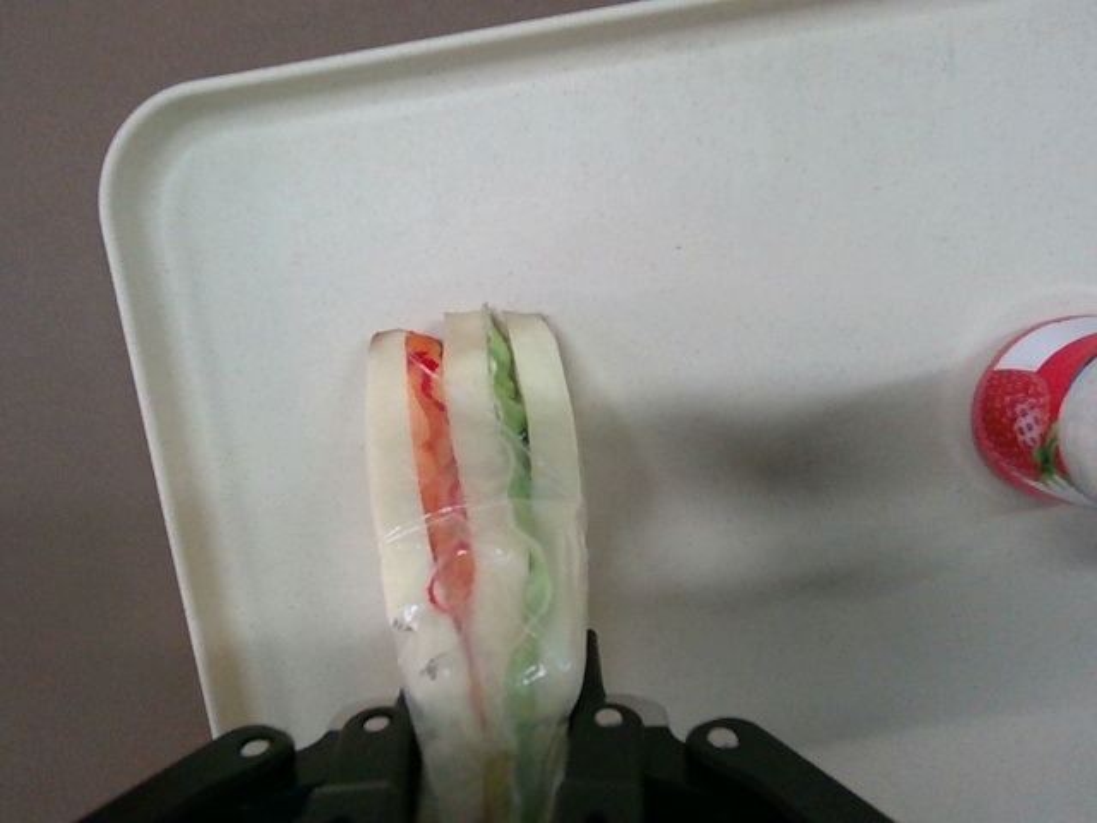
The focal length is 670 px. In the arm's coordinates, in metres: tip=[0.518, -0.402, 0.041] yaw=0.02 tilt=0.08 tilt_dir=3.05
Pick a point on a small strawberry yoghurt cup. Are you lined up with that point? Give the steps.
Small strawberry yoghurt cup: pixel (1039, 412)
Going straight down, the gripper lands at: (504, 634)
Error right in the picture ≈ 0.127 m
Error up in the picture ≈ 0.054 m
Picture right, in the arm's axes = (cos(yaw), sin(yaw)) = (cos(0.02), sin(0.02)) = (1.000, 0.020)
Picture up, in the arm's axes = (-sin(yaw), cos(yaw)) = (-0.020, 1.000)
Move = error right × picture right + error up × picture up = 0.127 × (1.000, 0.020) + 0.054 × (-0.020, 1.000) = (0.126, 0.057) m
New position = tip + move = (0.518, -0.402) + (0.126, 0.057) = (0.644, -0.345) m
Distance to move = √(0.126² + 0.057²) = 0.138 m
Lined up (within 0.02 m)? 0.138 ≥ 0.02, so no
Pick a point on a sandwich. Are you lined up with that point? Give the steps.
Sandwich: pixel (482, 515)
Going straight down, the gripper lands at: (504, 634)
Error right in the picture ≈ -0.002 m
Error up in the picture ≈ 0.034 m
Picture right, in the arm's axes = (cos(yaw), sin(yaw)) = (cos(0.02), sin(0.02)) = (1.000, 0.020)
Picture up, in the arm's axes = (-sin(yaw), cos(yaw)) = (-0.020, 1.000)
Move = error right × picture right + error up × picture up = -0.002 × (1.000, 0.020) + 0.034 × (-0.020, 1.000) = (-0.003, 0.034) m
New position = tip + move = (0.518, -0.402) + (-0.003, 0.034) = (0.515, -0.368) m
Distance to move = √((-0.003)² + 0.034²) = 0.034 m
Lined up (within 0.02 m)? 0.034 ≥ 0.02, so no
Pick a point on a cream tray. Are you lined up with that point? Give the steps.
Cream tray: pixel (772, 225)
Going straight down, the gripper lands at: (504, 634)
Error right in the picture ≈ 0.070 m
Error up in the picture ≈ 0.101 m
Picture right, in the arm's axes = (cos(yaw), sin(yaw)) = (cos(0.02), sin(0.02)) = (1.000, 0.020)
Picture up, in the arm's axes = (-sin(yaw), cos(yaw)) = (-0.020, 1.000)
Move = error right × picture right + error up × picture up = 0.070 × (1.000, 0.020) + 0.101 × (-0.020, 1.000) = (0.068, 0.102) m
New position = tip + move = (0.518, -0.402) + (0.068, 0.102) = (0.586, -0.300) m
Distance to move = √(0.068² + 0.102²) = 0.123 m
Lined up (within 0.02 m)? 0.123 ≥ 0.02, so no
